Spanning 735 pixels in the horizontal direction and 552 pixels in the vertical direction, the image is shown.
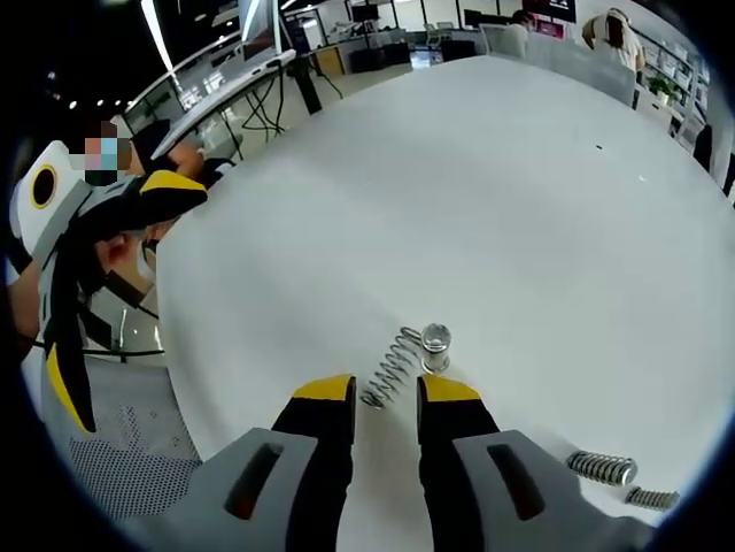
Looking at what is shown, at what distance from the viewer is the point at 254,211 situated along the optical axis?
0.867 feet

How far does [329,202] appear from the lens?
0.23 meters

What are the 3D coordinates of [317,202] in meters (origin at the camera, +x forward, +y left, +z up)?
(0.240, 0.064, 0.071)

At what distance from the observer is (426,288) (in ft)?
0.54

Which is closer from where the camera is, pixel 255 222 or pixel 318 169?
pixel 255 222

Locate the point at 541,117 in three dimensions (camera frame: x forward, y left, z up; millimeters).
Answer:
(269, -262, 247)

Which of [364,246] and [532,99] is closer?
[364,246]

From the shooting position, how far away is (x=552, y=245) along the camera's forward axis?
15.7 centimetres

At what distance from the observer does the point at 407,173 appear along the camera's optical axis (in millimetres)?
236

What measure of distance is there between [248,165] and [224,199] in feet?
0.29

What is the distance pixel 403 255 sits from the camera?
182 millimetres

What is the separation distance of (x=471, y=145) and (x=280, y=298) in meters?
0.26

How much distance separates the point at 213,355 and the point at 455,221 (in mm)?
240

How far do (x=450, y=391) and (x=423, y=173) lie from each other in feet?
0.68

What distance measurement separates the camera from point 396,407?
0.13 metres

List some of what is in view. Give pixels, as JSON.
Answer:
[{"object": "spare spring", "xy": [603, 467]}]

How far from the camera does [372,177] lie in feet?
0.80

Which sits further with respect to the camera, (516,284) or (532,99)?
(532,99)
